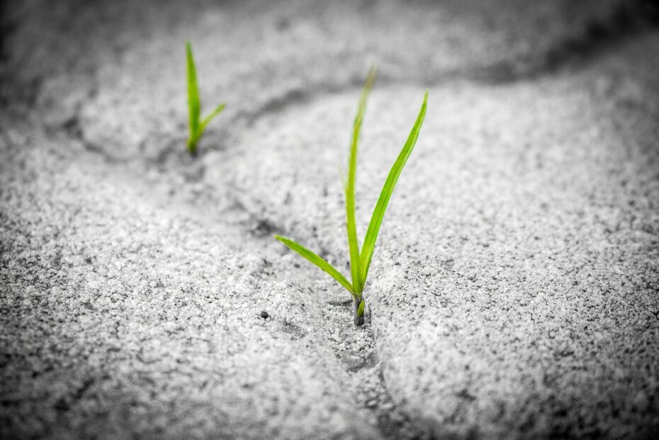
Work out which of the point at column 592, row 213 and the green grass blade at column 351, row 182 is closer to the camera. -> the green grass blade at column 351, row 182
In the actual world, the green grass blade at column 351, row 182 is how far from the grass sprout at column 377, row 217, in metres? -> 0.010 metres
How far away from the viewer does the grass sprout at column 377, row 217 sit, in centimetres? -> 9.9 centimetres
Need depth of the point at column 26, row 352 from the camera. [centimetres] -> 9.7 centimetres
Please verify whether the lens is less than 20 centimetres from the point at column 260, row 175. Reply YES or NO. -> YES
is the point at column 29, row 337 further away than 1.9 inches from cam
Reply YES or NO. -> YES
